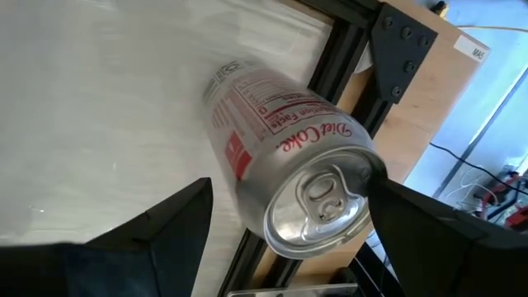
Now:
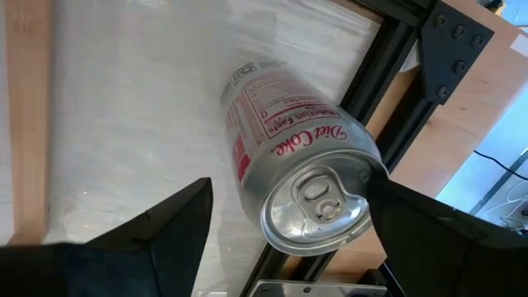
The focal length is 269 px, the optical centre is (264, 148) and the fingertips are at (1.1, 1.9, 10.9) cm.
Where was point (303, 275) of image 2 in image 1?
[274, 281]
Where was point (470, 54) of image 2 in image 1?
[418, 55]
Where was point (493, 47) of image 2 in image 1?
[438, 47]
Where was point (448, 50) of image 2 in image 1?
[398, 51]
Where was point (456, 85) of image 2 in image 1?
[408, 84]
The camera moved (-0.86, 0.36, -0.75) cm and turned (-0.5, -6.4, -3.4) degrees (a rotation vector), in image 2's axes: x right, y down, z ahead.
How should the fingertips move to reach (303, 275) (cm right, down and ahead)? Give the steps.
In image 1: (274, 281)
Lens distortion: small
Without the rotation = (274, 281) rotated by (0.5, 6.4, 3.4) degrees = (296, 280)
Shift in x = 296 - 303 = -7 px, too small to triangulate
Depth by eye: about 31.8 cm
Right of the camera = (x - centre x) * depth / focal length = (303 - 264) * 31.8 / 269 = 4.6 cm
Down from the camera = (y - centre y) * depth / focal length = (275 - 148) * 31.8 / 269 = 15.0 cm
From the fingertips = (right, down, depth) - fingertips = (4.6, 15.0, 31.8) - (1.1, 1.9, 10.9) = (3.5, 13.1, 20.9) cm
Between the fingers? no
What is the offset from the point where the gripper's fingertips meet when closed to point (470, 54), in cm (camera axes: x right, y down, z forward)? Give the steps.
In image 1: (418, 55)
Lens distortion: small
Without the rotation = (418, 55) rotated by (0.5, 6.4, 3.4) degrees = (467, 56)
Shift in x = 467 - 470 = -3 px, too small to triangulate
Depth by eye: about 20.2 cm
Right of the camera: about 15.7 cm
Down from the camera: about -7.1 cm
From the fingertips = (right, down, depth) - fingertips = (15.7, -7.1, 20.2) - (1.1, 1.9, 10.9) = (14.6, -9.0, 9.3) cm
Between the fingers? no
